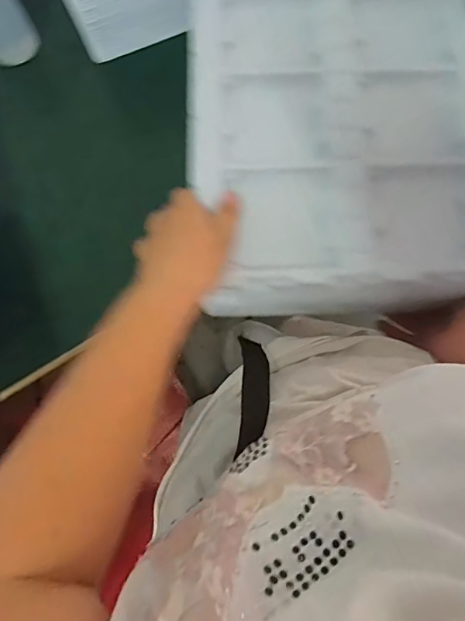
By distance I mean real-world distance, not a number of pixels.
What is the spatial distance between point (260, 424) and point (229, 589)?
0.594ft

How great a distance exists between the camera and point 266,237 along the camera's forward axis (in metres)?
0.409

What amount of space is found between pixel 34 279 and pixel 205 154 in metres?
0.281

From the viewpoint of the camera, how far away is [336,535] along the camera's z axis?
196 mm

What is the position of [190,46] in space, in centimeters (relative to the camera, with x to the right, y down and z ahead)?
(-4.1, -25.6, 41.2)

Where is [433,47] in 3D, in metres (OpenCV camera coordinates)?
(0.192, -0.251, 0.394)

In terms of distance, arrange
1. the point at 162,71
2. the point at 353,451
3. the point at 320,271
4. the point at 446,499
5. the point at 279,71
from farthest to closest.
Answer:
the point at 162,71, the point at 279,71, the point at 320,271, the point at 353,451, the point at 446,499

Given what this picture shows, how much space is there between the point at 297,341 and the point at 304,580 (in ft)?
0.870

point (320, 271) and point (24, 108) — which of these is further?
point (24, 108)

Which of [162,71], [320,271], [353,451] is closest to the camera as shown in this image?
[353,451]

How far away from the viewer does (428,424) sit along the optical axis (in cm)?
20.9

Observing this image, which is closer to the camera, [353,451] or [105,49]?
[353,451]

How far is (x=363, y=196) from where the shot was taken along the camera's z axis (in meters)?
0.377

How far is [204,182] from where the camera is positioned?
1.280 ft

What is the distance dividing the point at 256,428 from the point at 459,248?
234 mm

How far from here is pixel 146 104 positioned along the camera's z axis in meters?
0.628

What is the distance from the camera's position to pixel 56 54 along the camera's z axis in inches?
22.34

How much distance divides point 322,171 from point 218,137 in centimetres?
10.4

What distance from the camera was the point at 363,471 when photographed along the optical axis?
0.212 metres

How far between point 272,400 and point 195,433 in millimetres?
103

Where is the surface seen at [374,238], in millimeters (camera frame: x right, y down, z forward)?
(124, -63, 376)

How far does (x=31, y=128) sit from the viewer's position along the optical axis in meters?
0.551

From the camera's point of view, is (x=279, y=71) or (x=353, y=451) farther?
(x=279, y=71)
